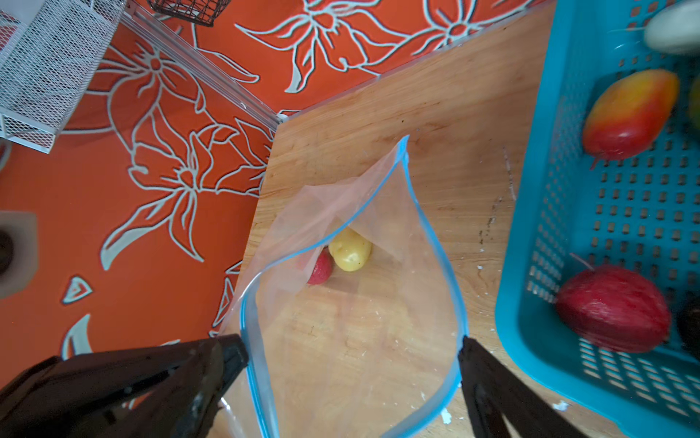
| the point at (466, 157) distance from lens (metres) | 0.333 |
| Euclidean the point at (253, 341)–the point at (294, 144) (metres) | 0.533 |
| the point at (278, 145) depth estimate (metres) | 0.669 |
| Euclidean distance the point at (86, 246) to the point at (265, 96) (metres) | 0.485 |
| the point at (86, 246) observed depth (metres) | 0.440 |
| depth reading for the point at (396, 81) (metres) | 0.460 |
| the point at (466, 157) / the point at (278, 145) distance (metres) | 0.489 |
